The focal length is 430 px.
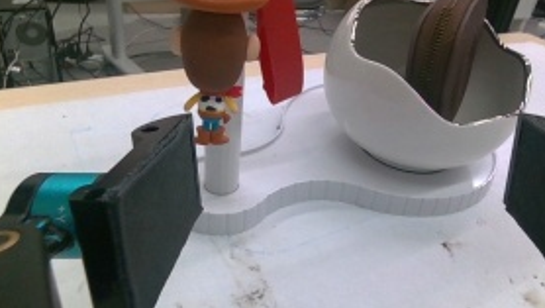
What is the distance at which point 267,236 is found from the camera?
24.2cm

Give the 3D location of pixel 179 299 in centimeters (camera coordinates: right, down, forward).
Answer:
(-4.2, 6.7, 20.5)

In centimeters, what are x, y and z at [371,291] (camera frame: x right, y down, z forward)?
(5.1, 7.0, 21.6)

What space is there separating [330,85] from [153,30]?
81.67 inches

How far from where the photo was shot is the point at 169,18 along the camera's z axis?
2.326m

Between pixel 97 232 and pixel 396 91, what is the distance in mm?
191

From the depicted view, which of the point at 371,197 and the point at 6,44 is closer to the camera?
the point at 371,197

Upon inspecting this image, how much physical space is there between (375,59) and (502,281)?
17.0 cm

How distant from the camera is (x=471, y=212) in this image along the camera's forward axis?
0.898ft

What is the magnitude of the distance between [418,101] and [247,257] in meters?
0.124

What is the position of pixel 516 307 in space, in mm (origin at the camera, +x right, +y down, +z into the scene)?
(128, 81, 214)

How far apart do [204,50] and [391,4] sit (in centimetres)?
17.0

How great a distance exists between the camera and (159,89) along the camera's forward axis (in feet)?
1.245

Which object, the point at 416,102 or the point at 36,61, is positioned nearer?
the point at 416,102

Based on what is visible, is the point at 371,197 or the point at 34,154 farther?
the point at 34,154

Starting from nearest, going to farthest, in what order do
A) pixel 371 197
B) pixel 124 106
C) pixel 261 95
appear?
pixel 371 197 < pixel 124 106 < pixel 261 95

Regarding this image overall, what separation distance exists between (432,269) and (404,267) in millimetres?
16

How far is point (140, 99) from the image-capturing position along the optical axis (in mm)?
358

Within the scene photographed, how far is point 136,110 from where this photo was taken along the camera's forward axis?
34.1 centimetres

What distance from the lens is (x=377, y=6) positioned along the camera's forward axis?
278 millimetres

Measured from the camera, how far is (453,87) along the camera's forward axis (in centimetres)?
24.0

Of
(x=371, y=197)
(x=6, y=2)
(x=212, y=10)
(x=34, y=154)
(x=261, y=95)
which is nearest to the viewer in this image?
(x=212, y=10)

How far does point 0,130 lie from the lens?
0.305m
